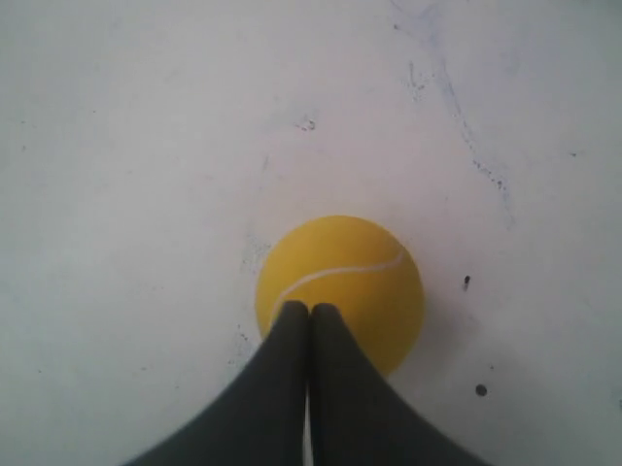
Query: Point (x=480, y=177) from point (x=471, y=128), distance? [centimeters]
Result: 2.1 centimeters
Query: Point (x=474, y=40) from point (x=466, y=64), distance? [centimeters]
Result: 1.1 centimeters
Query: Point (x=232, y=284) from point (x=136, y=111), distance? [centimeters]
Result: 9.2 centimeters
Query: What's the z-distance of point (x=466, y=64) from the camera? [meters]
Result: 0.202 meters
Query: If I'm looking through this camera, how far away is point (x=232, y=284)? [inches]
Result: 8.1 inches
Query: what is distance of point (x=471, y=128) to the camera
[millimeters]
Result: 199 millimeters
